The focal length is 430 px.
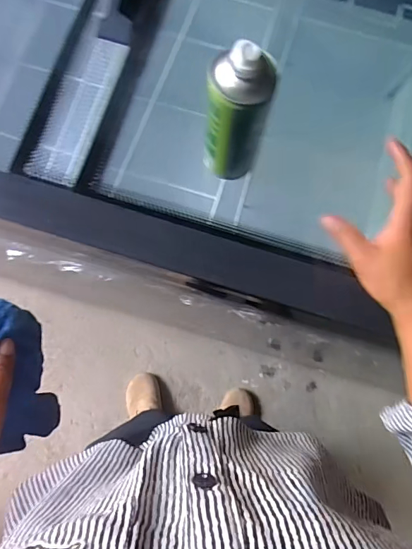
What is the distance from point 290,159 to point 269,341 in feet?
1.90

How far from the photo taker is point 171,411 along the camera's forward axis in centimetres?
124.4

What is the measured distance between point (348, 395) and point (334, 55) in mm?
906

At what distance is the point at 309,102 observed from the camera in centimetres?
91.8

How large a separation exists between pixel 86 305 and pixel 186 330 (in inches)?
12.30

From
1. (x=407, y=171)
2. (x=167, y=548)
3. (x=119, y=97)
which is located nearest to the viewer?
(x=167, y=548)

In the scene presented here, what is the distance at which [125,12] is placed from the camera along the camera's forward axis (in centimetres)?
57.7

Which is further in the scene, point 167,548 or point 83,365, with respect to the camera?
point 83,365

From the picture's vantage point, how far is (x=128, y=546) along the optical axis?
0.20 meters

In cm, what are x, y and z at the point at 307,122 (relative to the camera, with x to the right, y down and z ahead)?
(22.3, -33.2, 93.5)

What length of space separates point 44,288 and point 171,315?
386 millimetres

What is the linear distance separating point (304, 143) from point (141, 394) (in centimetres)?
78.5

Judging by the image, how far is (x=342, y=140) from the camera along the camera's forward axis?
931 mm

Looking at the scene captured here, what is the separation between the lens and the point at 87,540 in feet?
0.69

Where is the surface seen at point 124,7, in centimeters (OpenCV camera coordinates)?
(-11.0, -36.0, 57.8)

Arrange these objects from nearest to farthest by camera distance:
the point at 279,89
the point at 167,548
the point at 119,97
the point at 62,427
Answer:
the point at 167,548 → the point at 119,97 → the point at 279,89 → the point at 62,427

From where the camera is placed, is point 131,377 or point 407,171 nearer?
point 407,171

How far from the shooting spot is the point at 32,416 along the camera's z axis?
44.3cm

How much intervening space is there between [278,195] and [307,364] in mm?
563

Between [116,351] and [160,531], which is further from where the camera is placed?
[116,351]

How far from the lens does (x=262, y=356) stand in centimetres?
130.6

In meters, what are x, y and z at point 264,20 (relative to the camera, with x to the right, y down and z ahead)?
(0.113, -0.492, 0.830)

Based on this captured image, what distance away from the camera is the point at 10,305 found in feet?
1.42
